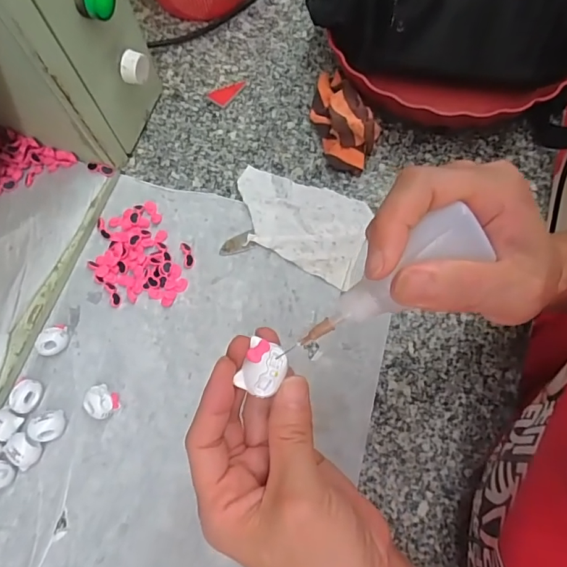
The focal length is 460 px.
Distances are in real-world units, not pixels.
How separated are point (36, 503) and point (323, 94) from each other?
434 mm

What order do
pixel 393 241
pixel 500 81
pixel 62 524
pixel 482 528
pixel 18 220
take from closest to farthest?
pixel 393 241, pixel 482 528, pixel 62 524, pixel 18 220, pixel 500 81

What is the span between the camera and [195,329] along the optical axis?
1.273 ft

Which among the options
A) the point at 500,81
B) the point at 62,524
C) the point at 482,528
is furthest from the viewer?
the point at 500,81

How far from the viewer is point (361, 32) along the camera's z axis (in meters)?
0.42

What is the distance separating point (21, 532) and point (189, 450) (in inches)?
8.91

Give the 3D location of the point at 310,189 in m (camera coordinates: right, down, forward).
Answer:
(0.025, -0.088, 0.426)

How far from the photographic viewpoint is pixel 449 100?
1.503ft

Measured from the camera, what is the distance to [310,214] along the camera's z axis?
41.5 cm

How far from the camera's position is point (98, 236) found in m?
0.42

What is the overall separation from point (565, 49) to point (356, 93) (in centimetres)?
19.2

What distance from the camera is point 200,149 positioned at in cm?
44.6

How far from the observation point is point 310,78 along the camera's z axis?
47.2cm

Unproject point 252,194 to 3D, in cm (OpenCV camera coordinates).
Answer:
(-2.8, -8.2, 42.2)

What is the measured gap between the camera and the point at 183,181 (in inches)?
17.16

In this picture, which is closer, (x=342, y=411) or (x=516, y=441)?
(x=516, y=441)

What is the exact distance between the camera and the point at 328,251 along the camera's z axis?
40.7cm

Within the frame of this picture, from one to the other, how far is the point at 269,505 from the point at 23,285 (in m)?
0.29

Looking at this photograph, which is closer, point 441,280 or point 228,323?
point 441,280

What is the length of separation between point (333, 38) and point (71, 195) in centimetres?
27.9

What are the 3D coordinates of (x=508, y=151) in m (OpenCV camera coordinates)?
(0.215, -0.126, 0.438)

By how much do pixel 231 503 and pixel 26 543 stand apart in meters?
0.23
